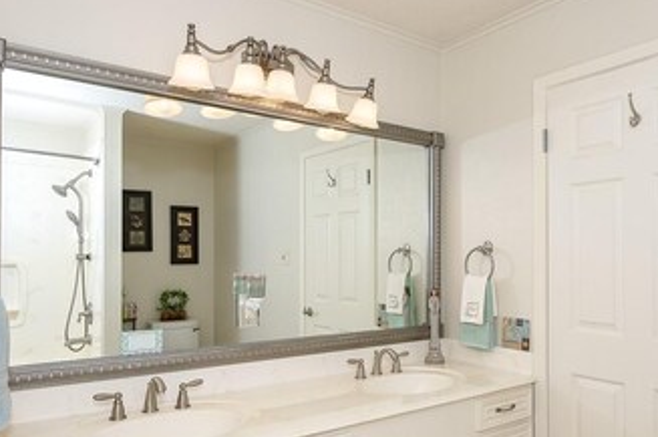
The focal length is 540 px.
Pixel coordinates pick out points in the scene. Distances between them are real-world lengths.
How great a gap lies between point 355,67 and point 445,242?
100 centimetres

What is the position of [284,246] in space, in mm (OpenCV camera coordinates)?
(-182, 131, 2365)

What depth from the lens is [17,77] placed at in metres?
1.81

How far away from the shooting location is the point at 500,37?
2635 mm

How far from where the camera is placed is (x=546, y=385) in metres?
2.30

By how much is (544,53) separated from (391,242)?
1.12m

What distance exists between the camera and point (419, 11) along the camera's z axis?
8.39 feet

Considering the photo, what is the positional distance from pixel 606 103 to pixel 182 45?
1.69m

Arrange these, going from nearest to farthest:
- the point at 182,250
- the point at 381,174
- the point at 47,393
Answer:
the point at 47,393
the point at 182,250
the point at 381,174

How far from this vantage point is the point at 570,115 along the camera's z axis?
2281 mm

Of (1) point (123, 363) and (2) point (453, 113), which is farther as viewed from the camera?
(2) point (453, 113)

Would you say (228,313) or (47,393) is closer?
(47,393)

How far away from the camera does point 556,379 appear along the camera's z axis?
2271mm

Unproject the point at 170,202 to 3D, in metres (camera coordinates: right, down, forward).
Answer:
(-0.59, -0.05, 2.12)

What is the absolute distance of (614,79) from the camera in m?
2.13

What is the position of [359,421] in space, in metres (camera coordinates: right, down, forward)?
(0.11, 0.68, 1.76)

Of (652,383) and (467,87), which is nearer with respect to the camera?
(652,383)

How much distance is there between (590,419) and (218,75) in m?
2.08

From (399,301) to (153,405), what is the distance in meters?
1.27

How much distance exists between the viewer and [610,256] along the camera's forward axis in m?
2.10

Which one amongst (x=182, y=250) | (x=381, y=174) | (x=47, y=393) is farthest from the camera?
(x=381, y=174)

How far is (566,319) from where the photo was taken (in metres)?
2.25

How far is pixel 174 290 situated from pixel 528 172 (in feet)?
5.35
